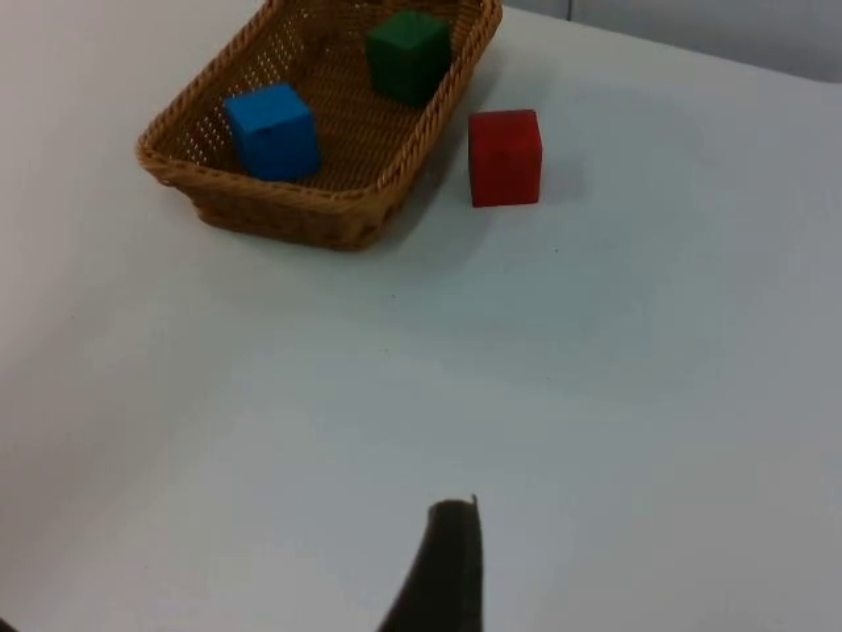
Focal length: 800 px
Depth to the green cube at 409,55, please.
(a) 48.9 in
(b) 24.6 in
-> b
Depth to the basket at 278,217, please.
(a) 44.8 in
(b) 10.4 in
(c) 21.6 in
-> c
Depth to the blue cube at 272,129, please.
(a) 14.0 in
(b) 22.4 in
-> b
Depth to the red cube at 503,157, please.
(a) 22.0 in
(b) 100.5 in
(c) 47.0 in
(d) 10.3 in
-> a
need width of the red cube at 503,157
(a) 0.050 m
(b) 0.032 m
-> a
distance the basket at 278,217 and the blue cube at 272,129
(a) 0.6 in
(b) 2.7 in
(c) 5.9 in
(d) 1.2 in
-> b
